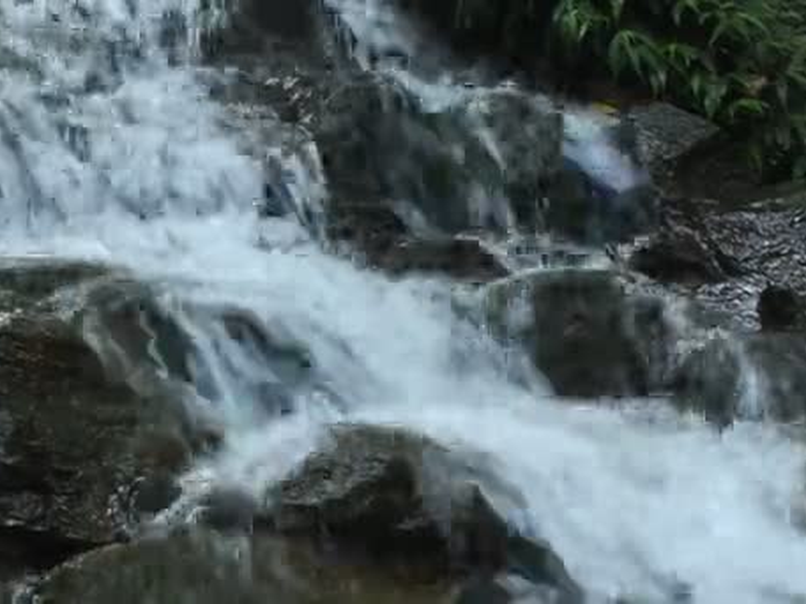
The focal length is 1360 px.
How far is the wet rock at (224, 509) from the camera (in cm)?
415.2
